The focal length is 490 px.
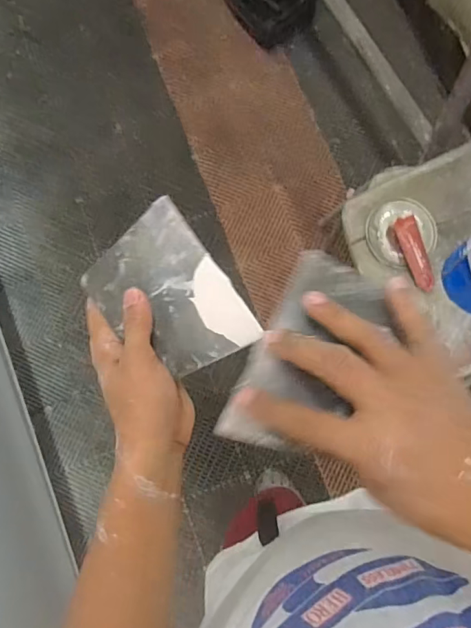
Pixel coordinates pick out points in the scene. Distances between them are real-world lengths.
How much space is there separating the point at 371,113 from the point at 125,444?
5.266 feet

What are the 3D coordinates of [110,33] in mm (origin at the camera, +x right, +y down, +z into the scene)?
(-437, -959, 1794)

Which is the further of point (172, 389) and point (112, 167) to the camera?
point (112, 167)

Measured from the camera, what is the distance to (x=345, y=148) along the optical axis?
5.382ft

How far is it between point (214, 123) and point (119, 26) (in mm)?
497

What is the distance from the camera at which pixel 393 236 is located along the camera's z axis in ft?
3.59

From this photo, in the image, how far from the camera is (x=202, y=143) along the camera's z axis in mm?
1679

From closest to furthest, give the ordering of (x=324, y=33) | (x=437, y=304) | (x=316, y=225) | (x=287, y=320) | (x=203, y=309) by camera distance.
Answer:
1. (x=287, y=320)
2. (x=203, y=309)
3. (x=437, y=304)
4. (x=316, y=225)
5. (x=324, y=33)

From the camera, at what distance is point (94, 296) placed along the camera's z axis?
413 millimetres

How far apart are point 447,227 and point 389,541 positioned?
2.886ft

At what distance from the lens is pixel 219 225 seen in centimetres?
157.0

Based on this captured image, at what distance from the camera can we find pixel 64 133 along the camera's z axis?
1727 mm

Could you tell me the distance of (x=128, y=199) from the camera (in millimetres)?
1633

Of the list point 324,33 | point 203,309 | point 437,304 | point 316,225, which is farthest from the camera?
point 324,33

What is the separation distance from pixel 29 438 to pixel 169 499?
0.90 metres

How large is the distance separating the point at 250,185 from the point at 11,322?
860 millimetres

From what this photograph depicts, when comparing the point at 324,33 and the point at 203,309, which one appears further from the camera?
the point at 324,33

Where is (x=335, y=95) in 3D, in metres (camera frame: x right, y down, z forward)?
(0.325, -0.709, 1.707)

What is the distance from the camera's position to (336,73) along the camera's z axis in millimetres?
1722

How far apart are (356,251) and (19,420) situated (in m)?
0.86

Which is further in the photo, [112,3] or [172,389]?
[112,3]

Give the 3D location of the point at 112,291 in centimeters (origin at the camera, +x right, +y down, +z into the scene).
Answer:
(-10.3, -1.7, 41.2)

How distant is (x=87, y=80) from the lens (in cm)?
176.8
